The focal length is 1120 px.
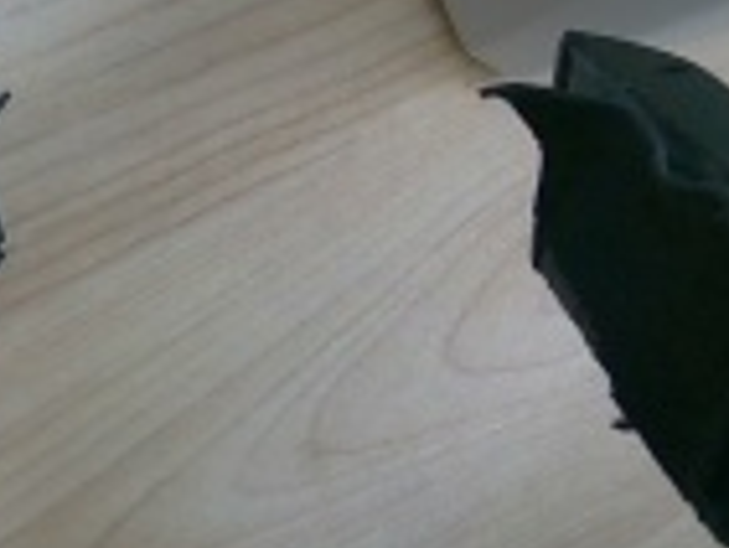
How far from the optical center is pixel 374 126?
0.22 metres

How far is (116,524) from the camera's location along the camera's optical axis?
0.20 metres

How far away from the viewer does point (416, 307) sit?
0.22 meters

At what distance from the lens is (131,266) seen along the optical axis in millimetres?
202

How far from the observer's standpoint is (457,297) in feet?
0.72

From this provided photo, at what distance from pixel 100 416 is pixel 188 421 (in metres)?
0.02

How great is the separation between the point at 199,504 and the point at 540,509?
6.5 centimetres

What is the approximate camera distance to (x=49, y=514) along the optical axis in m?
0.20

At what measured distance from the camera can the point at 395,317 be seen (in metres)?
0.22

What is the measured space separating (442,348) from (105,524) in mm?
70

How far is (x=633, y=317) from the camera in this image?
0.10 meters

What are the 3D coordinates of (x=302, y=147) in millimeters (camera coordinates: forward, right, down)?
(211, -12, -24)

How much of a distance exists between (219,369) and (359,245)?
0.04 metres

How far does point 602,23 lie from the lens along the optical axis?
6.75 inches

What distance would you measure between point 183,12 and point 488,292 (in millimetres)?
79

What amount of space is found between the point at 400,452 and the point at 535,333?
35 millimetres

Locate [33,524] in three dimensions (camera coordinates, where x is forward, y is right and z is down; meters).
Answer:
(0.196, -0.058, 0.044)

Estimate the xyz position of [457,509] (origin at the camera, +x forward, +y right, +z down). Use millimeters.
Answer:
(219, 16, 43)
